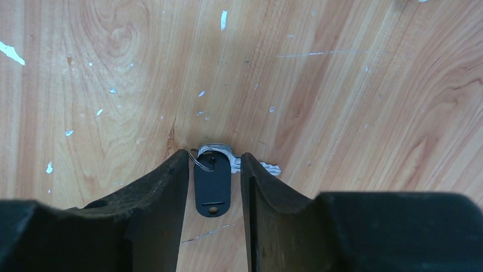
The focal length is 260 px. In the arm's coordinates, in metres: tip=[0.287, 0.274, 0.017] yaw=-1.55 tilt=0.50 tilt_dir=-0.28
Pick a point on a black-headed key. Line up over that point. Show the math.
Black-headed key: pixel (212, 188)
Where the gripper would land: (213, 156)
Gap right in the image ≈ -0.002 m
Gap up in the image ≈ -0.020 m
Image right, in the arm's axes = (cos(yaw), sin(yaw)) = (cos(-1.55), sin(-1.55)) = (0.021, -1.000)
Image up, in the arm's axes = (-sin(yaw), cos(yaw)) = (1.000, 0.021)
Move = gap right × image right + gap up × image up = -0.002 × (0.021, -1.000) + (-0.020) × (1.000, 0.021) = (-0.020, 0.002) m
New position = tip + move = (0.287, 0.274) + (-0.020, 0.002) = (0.267, 0.276) m
Distance to move = √((-0.020)² + 0.002²) = 0.02010 m
Lined up before moving (within 0.02 m)? 0.02010 ≥ 0.02, so no
